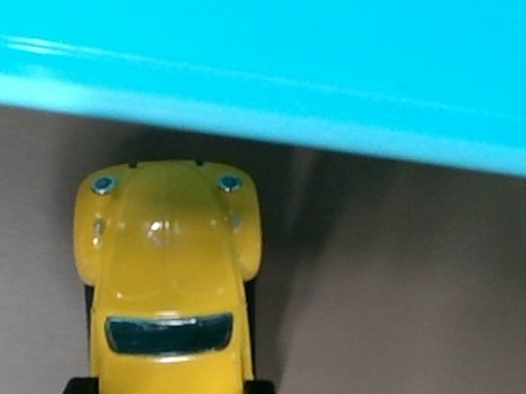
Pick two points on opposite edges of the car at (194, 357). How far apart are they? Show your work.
Physical size ≈ 3.8 cm
Endpoints: (91, 357), (252, 357)
Size in pixels = 252 − 91 = 161 px
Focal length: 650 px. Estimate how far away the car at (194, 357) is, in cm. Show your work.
Distance = focal length × physical size ÷ size in pixels = 650 × 3.8 ÷ 161 = 15.3 cm
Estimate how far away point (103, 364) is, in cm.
15.0
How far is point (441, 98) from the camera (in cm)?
20.1
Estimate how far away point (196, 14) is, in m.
0.189
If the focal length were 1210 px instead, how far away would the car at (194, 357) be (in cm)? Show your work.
Distance = focal length × physical size ÷ size in pixels = 1210 × 3.8 ÷ 161 = 28.6 cm
